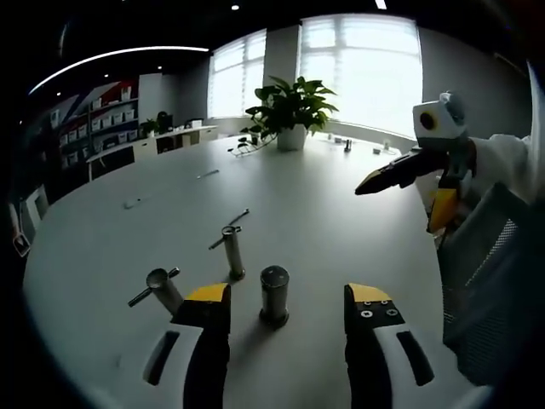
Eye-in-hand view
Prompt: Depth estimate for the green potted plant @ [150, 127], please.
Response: 2249 mm

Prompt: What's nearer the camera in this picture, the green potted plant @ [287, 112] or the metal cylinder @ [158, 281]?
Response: the metal cylinder

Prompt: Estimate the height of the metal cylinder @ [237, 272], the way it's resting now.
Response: 65 mm

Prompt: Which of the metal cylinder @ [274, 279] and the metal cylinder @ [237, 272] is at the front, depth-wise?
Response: the metal cylinder @ [274, 279]

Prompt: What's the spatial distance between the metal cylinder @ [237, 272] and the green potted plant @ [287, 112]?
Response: 696 mm

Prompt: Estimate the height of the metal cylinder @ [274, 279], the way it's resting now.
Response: 65 mm

